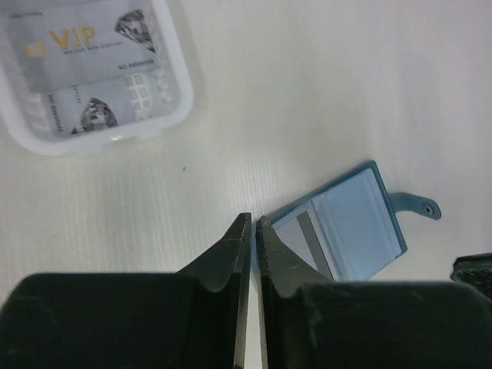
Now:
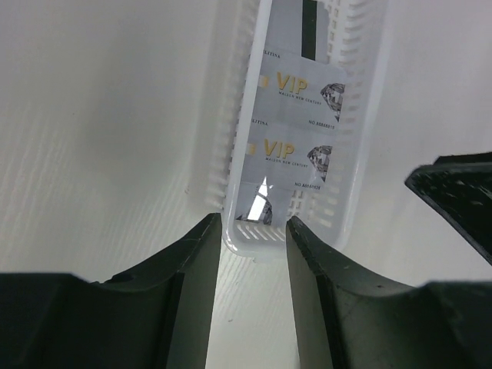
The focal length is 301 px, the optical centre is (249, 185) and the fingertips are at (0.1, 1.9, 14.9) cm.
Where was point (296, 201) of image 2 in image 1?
[136, 88]
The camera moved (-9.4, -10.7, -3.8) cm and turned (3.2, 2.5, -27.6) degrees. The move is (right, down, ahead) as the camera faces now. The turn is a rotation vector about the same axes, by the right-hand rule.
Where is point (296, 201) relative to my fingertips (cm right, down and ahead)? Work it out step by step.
Same point in image 1: (136, 88)
Lens distortion: small
Without the rotation = (136, 88) rotated by (-3.2, -2.5, 27.6) degrees = (178, 61)
Parallax in y = 61 − 201 = -140 px
Pixels from centre = 61 − 185 = -124 px
Depth = (focal length × move down − pixels from centre × move ahead) / parallax = (301 × (-10.7) − (-124) × (-3.8)) / (-140) = (-3220.7 − 471.2) / (-140) = -3691.9 / (-140) = 26.4 cm
Right of the camera = (x − centre x) × depth / focal length = (296 − 249) × 26.4 / 301 = 4.1 cm
Down from the camera = (y − centre y) × depth / focal length = (201 − 185) × 26.4 / 301 = 1.4 cm
Offset = (right, down, depth) − fingertips = (4.1, 1.4, 26.4) − (0.1, 1.9, 14.9) = (4.0, -0.5, 11.5) cm
If I closed now, would that point be between the fingertips? no
